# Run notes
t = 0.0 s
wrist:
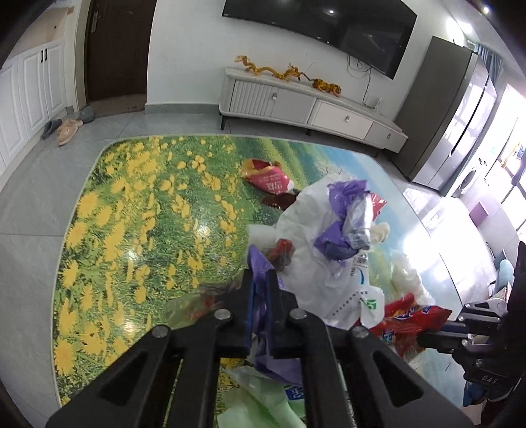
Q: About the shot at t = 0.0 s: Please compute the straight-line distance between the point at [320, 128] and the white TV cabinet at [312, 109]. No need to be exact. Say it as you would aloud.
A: Twenty centimetres.
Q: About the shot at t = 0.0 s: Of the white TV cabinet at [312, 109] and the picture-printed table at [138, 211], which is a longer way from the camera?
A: The white TV cabinet.
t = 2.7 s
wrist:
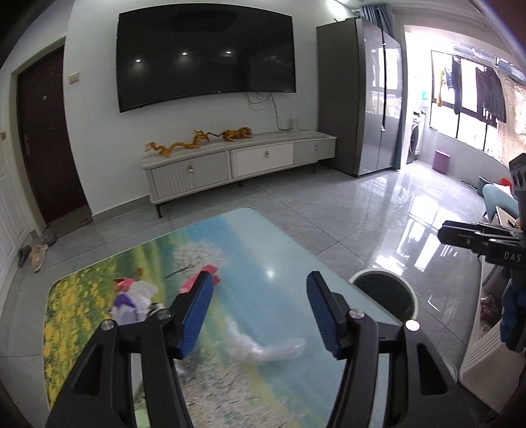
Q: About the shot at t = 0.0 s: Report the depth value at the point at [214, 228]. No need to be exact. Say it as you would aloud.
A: Twenty centimetres.
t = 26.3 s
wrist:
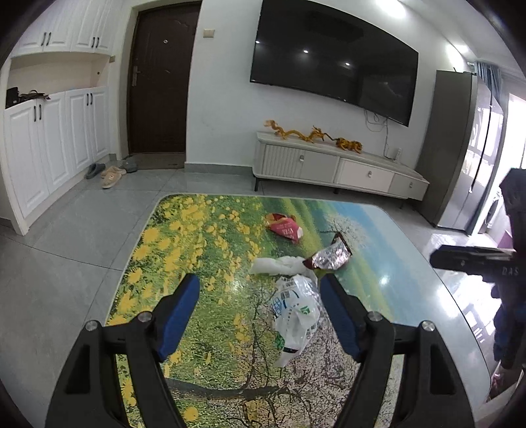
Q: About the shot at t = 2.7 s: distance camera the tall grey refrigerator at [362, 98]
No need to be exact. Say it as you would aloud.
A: One hundred forty-five centimetres.
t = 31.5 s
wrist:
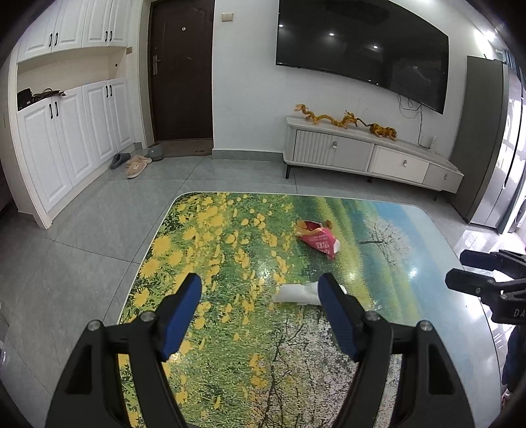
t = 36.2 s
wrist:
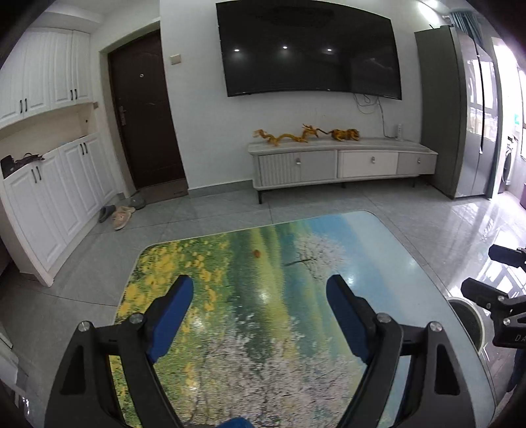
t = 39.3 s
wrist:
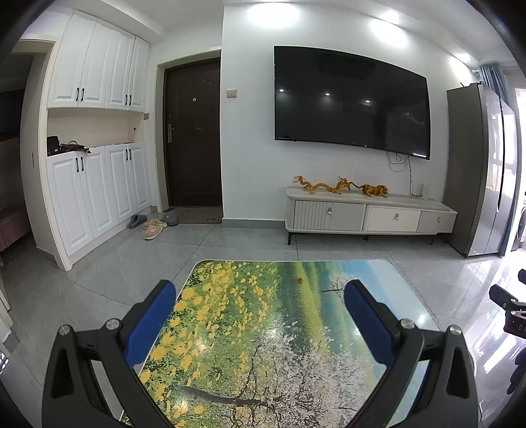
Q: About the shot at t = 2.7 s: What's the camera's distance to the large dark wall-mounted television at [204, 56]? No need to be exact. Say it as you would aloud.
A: One hundred eleven centimetres.
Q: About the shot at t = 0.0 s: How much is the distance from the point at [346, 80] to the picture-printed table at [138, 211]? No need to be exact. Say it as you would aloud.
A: One hundred ninety centimetres.
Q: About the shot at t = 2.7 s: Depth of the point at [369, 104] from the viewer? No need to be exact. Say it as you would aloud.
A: One hundred forty-eight centimetres.
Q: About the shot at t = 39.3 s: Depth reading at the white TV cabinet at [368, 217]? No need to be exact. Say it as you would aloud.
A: One hundred forty-eight centimetres.
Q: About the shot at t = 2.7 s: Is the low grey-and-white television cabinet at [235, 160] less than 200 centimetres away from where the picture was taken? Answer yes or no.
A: Yes.
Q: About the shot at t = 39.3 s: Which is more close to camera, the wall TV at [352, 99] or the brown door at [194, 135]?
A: The wall TV.
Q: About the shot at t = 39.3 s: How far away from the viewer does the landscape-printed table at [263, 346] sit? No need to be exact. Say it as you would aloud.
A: Thirty centimetres.
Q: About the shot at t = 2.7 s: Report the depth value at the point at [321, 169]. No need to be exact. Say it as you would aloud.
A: Two hundred eight centimetres.
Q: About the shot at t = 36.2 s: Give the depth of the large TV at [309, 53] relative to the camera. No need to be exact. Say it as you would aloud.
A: One hundred ten centimetres.
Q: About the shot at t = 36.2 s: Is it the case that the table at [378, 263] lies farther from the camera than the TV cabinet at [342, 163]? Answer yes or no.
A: No.
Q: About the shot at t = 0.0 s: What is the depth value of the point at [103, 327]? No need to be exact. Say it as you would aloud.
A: Eleven centimetres.
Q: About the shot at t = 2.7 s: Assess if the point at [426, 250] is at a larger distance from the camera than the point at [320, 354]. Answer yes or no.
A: Yes.
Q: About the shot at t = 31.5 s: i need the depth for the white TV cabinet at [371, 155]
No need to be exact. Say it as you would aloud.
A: One hundred twenty-six centimetres.
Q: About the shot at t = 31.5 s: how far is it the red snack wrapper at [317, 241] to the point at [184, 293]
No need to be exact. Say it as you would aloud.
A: Twenty-two centimetres.
